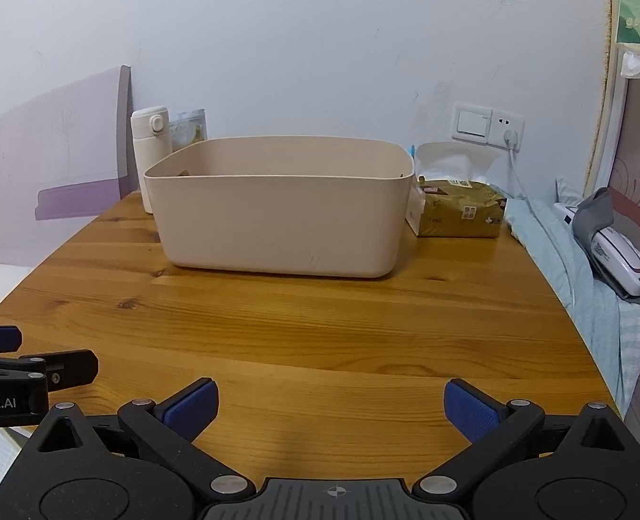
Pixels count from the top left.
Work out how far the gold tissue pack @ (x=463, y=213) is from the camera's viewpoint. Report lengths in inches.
17.6 in or so.

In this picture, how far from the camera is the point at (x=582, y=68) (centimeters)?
The camera is 57.4 cm from the point at (x=582, y=68).

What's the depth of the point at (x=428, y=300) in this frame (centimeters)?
The camera is 34.7 cm from the point at (x=428, y=300).

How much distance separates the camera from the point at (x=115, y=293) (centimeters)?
35.5 cm, roughly.

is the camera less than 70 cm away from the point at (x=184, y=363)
yes

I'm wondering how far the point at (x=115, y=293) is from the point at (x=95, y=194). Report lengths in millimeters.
575 mm

